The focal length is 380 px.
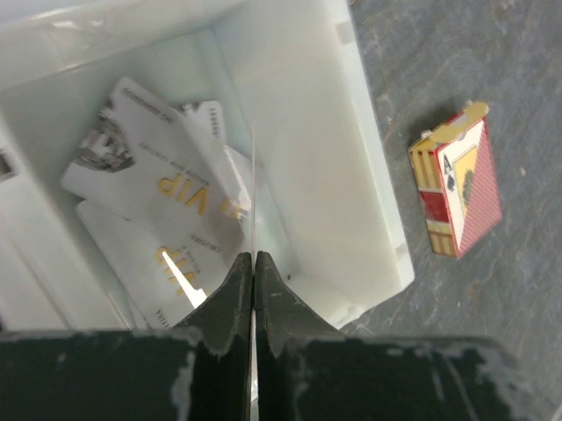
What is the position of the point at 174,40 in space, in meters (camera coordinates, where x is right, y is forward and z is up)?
(-0.049, 0.171, 0.078)

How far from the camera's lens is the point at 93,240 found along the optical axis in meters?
0.160

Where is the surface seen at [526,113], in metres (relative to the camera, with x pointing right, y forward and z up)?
(0.227, 0.363, 0.090)

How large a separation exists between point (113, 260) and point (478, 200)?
0.261 metres

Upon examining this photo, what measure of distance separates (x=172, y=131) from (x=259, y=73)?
0.155 ft

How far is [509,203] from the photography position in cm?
36.5

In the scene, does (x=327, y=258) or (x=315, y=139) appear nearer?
(x=315, y=139)

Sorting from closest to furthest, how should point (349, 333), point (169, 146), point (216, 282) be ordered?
point (169, 146) → point (216, 282) → point (349, 333)

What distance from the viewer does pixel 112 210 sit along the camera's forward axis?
162 mm

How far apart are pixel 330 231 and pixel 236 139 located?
66 millimetres

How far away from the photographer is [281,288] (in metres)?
0.103

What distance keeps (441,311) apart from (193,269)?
0.230 meters

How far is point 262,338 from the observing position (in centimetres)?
7.2

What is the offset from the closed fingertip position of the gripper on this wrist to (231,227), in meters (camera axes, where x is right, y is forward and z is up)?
(-0.015, 0.048, 0.010)

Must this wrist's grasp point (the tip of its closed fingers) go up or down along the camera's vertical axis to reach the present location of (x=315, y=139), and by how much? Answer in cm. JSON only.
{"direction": "up", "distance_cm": 4.9}

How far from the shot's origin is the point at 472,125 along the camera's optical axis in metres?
0.280

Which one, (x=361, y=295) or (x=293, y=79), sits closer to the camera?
(x=293, y=79)

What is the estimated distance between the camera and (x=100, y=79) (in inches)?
6.11

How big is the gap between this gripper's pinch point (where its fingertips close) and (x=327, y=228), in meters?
0.051

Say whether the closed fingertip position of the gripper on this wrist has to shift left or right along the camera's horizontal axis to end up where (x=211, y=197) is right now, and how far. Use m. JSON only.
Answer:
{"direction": "left", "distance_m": 0.024}

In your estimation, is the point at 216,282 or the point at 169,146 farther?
the point at 216,282

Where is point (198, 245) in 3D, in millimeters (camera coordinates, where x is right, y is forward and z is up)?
(-41, 187, -17)

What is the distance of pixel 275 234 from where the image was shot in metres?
0.215

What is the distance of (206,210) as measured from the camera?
18.7cm

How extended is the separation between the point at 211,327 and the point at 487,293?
1.172 feet

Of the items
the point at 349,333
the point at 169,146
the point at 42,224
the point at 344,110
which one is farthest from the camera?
the point at 349,333

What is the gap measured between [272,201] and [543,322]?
395mm
